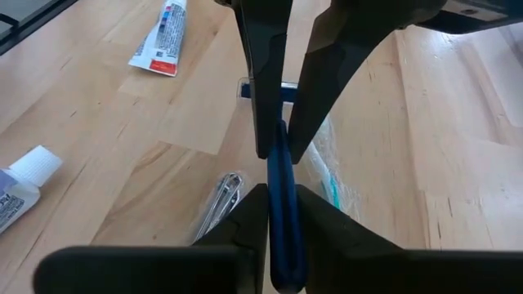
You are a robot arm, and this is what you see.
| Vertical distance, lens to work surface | 6.0 inches |
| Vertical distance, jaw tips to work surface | 2.1 inches |
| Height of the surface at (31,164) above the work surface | 0.8 inches |
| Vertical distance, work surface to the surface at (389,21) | 4.2 inches |
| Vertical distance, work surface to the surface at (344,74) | 3.4 inches |
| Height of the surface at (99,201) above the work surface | 0.0 inches |
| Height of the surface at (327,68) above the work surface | 3.5 inches |
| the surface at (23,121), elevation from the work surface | 0.0 inches |
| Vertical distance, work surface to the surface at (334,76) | 3.4 inches |
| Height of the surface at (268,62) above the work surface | 3.5 inches |
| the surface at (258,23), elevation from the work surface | 3.9 inches |
